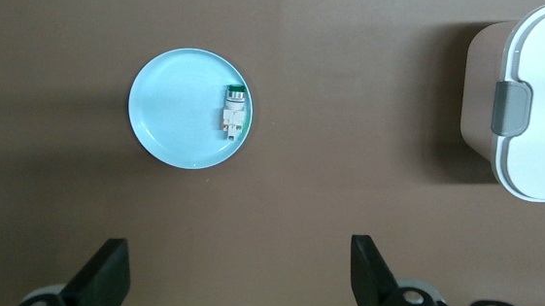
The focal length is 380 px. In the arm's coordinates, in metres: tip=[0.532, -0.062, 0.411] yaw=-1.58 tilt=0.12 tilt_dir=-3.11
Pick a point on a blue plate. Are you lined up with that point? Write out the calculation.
Blue plate: at (177, 99)
Spot straight below the gripper: (257, 87)
Offset right in the image ≈ -0.123 m
Offset up in the image ≈ -0.015 m
Image right, in the arm's axes = (cos(yaw), sin(yaw)) = (cos(-1.58), sin(-1.58)) = (-0.009, -1.000)
Image up, in the arm's axes = (-sin(yaw), cos(yaw)) = (1.000, -0.009)
Move = offset right × image right + offset up × image up = -0.123 × (-0.009, -1.000) + (-0.015) × (1.000, -0.009) = (-0.014, 0.123) m
New position = tip + move = (0.532, -0.062) + (-0.014, 0.123) = (0.518, 0.061) m
Length of the move = √((-0.014)² + 0.123²) = 0.124 m
Lined up (within 0.02 m)? 0.124 ≥ 0.02, so no
